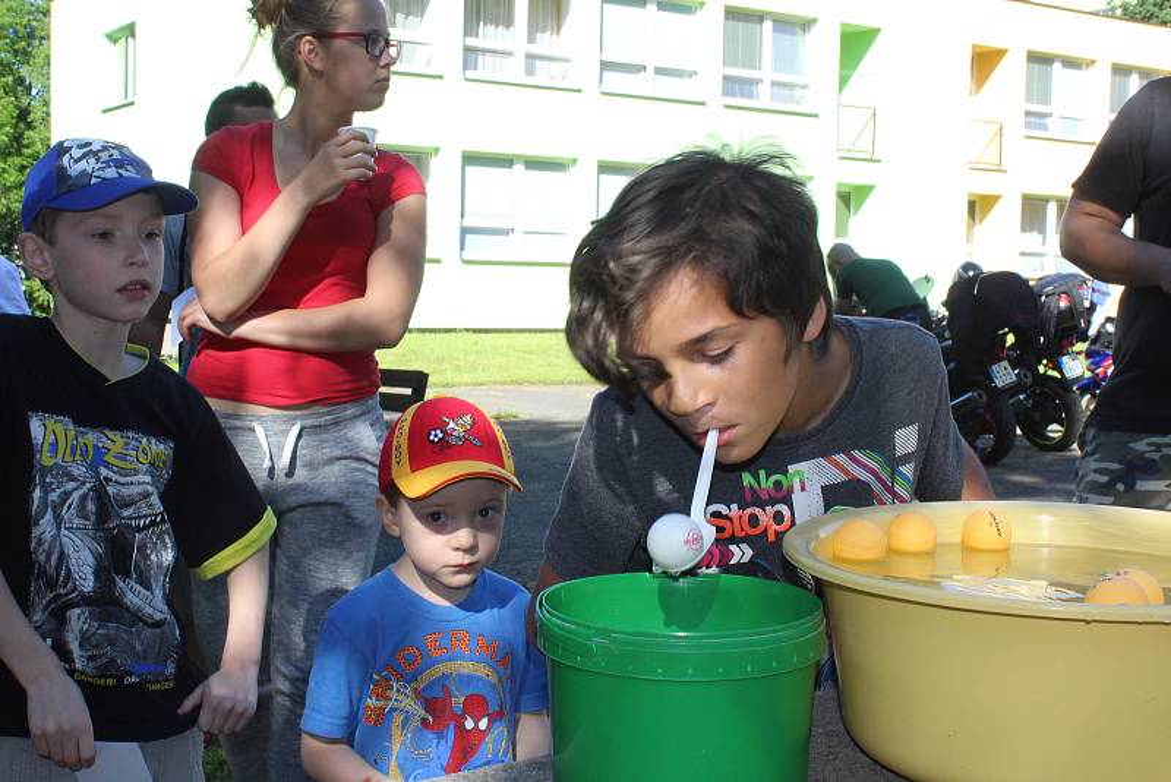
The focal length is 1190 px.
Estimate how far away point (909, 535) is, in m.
1.35
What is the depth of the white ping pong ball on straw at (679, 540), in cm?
120.3
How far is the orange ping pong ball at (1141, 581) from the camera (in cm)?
113.3
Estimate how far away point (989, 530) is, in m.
1.41
